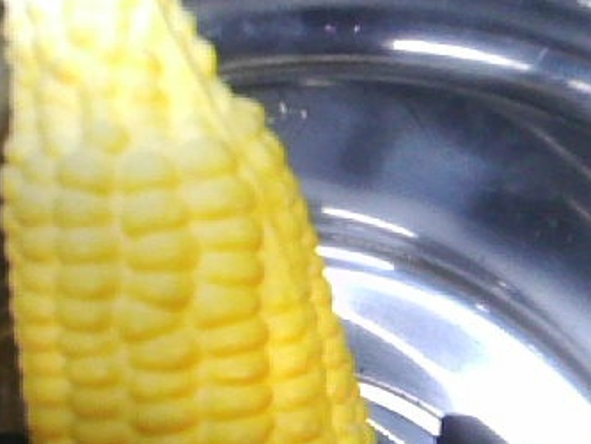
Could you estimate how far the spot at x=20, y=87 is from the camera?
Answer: Close to 9.9 centimetres.
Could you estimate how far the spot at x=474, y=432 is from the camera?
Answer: Close to 11.1 centimetres.
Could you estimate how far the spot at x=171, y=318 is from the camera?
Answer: Close to 9.6 centimetres.
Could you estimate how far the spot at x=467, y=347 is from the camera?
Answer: Close to 18.9 centimetres.
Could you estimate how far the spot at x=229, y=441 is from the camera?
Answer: Close to 9.7 centimetres.
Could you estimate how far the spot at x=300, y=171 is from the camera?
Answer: Close to 15.1 centimetres.
